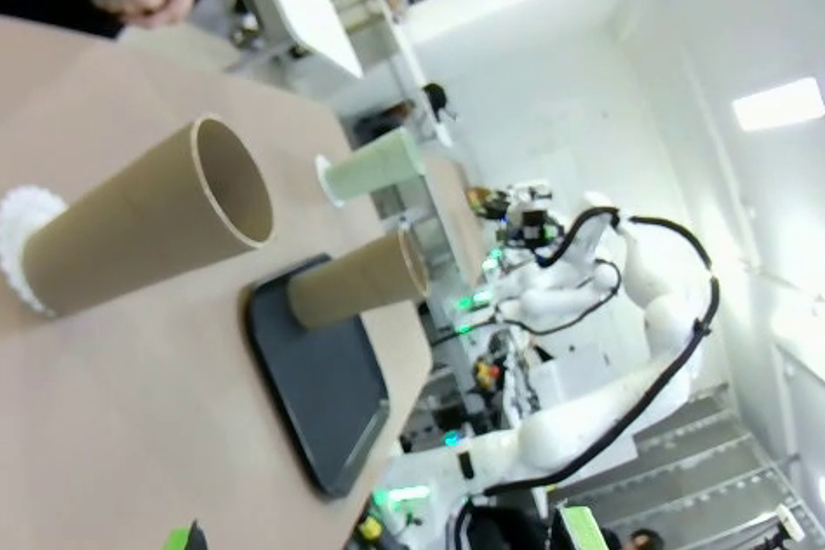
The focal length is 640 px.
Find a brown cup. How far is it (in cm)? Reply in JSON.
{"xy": [188, 206], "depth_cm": 33.5}
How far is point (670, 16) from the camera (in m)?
3.748
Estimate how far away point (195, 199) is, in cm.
33.2
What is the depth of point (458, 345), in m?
2.528
